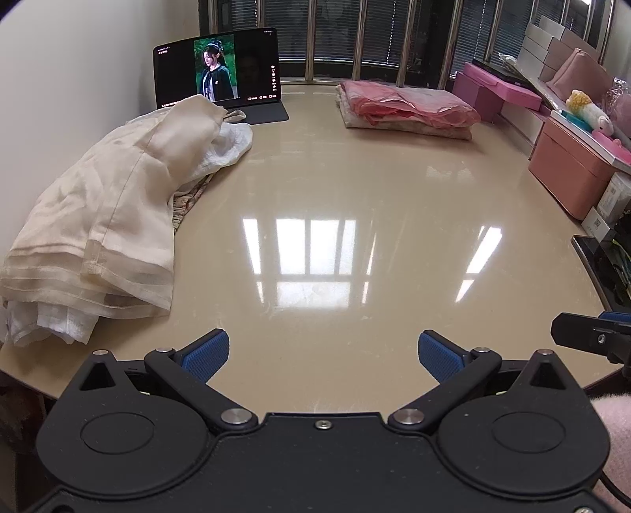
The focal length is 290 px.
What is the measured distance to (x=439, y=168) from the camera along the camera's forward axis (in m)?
0.439

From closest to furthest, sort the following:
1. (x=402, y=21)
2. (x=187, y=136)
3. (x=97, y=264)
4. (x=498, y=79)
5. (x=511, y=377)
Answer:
(x=511, y=377)
(x=97, y=264)
(x=187, y=136)
(x=498, y=79)
(x=402, y=21)

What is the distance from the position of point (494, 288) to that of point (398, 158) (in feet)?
0.869

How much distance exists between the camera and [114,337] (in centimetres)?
22.4

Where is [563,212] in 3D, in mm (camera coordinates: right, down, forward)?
(442, -85, 398)

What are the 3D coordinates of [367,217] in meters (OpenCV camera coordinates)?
(0.054, -0.050, 0.346)

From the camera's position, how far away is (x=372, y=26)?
651 millimetres

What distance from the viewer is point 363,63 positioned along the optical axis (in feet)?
2.378

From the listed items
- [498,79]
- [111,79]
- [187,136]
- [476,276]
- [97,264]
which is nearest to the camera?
[97,264]

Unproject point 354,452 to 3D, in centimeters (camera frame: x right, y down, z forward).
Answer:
(0.6, 3.8, 4.9)

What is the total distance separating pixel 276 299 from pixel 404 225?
176 mm

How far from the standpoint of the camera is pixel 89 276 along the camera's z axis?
0.660ft

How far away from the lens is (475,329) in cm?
25.0

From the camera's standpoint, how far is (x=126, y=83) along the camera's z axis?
1.436 ft

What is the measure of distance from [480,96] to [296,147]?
525 mm

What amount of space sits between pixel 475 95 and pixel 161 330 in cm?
81.6

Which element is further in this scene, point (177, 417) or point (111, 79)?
point (111, 79)

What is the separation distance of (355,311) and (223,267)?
138 mm

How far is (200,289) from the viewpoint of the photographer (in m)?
0.269

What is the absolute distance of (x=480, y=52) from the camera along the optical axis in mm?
667

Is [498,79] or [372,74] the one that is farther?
[372,74]

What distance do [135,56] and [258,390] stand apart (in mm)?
700
